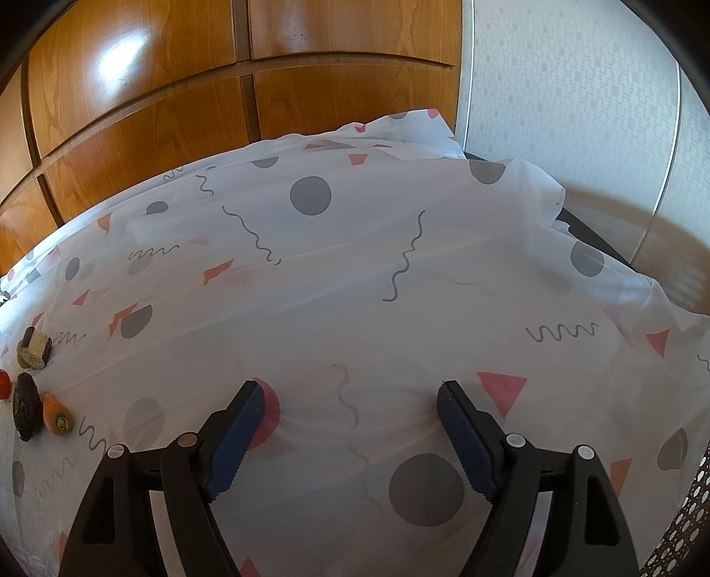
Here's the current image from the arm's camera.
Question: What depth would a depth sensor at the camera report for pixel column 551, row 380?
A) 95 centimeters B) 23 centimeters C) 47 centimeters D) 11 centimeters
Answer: D

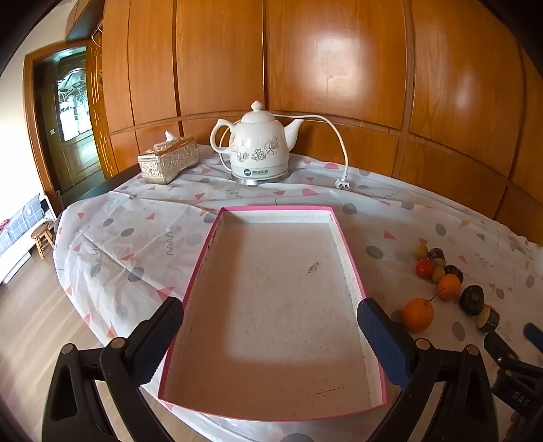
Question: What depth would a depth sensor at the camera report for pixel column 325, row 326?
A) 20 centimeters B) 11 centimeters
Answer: A

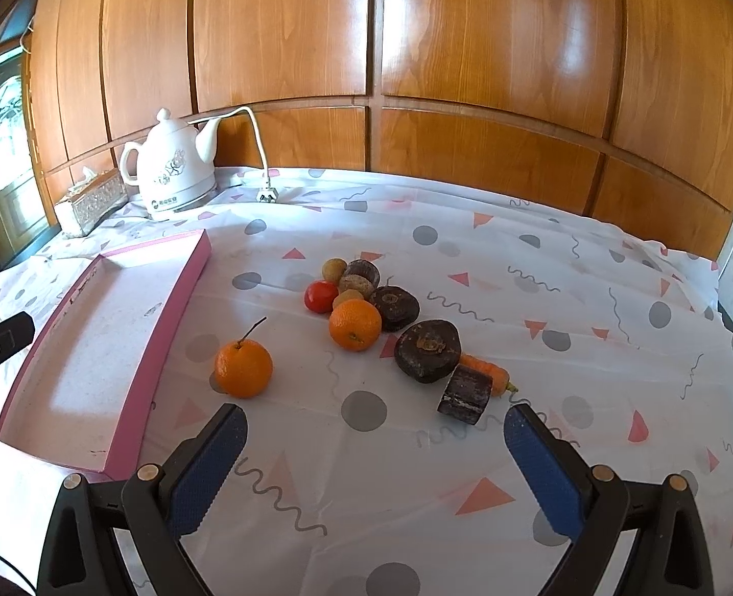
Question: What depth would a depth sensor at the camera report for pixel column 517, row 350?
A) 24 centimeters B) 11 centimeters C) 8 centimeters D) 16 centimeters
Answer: A

